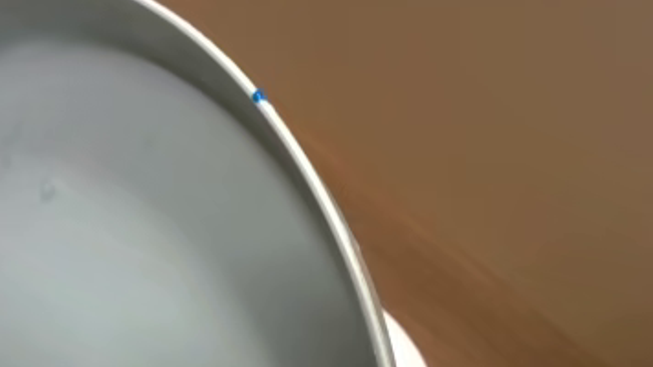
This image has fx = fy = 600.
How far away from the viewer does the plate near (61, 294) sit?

14 cm.

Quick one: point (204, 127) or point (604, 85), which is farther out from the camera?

Point (604, 85).

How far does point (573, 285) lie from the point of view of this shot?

62 cm.

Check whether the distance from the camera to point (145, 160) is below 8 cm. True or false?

False.

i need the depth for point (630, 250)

58 cm.

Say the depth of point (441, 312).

56 cm.

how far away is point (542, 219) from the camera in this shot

59 cm.

